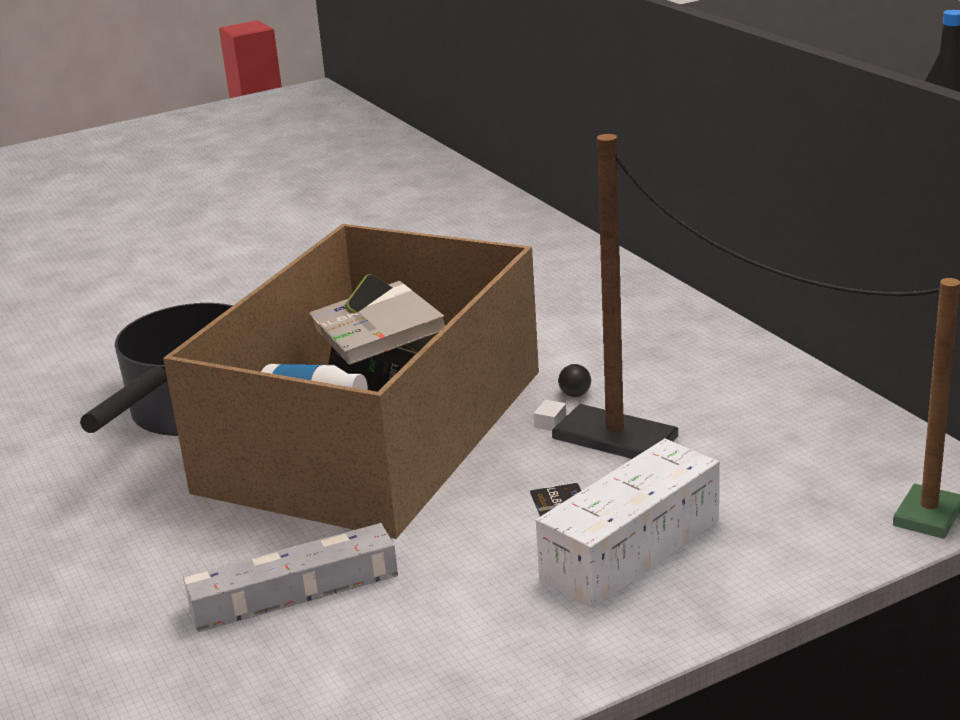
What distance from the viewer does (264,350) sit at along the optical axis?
1676 mm

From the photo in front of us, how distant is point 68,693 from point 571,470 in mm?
578

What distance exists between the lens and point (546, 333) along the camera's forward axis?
6.162 ft

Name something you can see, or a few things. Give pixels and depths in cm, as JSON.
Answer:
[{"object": "ball", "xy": [574, 380], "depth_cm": 169.9}, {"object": "book", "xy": [377, 324], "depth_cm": 161.5}]

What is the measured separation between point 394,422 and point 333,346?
21.4 centimetres

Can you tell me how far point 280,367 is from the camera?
1521mm

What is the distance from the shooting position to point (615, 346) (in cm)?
156.7

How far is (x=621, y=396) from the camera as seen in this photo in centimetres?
160.0

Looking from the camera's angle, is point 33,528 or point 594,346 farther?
point 594,346

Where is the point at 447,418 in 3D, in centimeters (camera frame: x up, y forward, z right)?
(-6.3, 155.7, -3.5)

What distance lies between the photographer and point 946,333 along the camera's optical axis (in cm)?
135.1

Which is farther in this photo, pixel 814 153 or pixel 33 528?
pixel 814 153

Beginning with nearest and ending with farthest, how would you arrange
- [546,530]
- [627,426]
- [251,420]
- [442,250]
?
[546,530]
[251,420]
[627,426]
[442,250]

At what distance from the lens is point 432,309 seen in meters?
1.62

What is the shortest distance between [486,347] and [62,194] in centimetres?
114.5

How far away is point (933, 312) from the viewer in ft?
5.12

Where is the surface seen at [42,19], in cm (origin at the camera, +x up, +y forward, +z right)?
(96.6, 407.4, -124.1)

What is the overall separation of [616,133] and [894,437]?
657 millimetres
